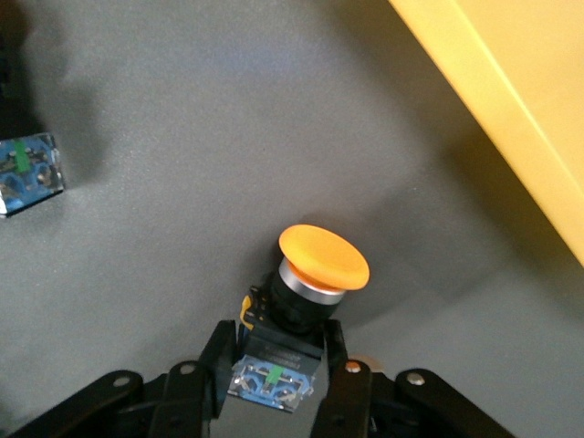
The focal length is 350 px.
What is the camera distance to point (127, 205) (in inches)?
5.96

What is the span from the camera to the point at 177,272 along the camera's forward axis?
163mm

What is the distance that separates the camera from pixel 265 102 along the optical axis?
0.460ft

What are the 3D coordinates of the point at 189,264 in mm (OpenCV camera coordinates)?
(-48, 20, 162)

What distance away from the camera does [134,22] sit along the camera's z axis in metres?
0.129

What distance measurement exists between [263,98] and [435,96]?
6.9 centimetres

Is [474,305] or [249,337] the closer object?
[249,337]

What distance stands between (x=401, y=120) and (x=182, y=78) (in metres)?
0.089

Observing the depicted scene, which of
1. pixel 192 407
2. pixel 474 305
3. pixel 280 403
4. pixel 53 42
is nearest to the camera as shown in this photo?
pixel 192 407

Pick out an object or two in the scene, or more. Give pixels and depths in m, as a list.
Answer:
- yellow tray [511, 119]: 0.116 m
- yellow button [315, 274]: 0.134 m

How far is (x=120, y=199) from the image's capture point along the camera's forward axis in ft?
0.493

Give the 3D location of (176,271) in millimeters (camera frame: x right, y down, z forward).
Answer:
(-54, 24, 163)

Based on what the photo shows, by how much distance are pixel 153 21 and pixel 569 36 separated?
159 mm

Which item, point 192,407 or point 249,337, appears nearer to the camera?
point 192,407

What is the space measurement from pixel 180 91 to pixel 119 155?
37 mm

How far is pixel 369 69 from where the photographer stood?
13.7 centimetres

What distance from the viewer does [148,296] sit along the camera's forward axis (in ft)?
0.545

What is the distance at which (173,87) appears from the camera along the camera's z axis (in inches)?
5.38
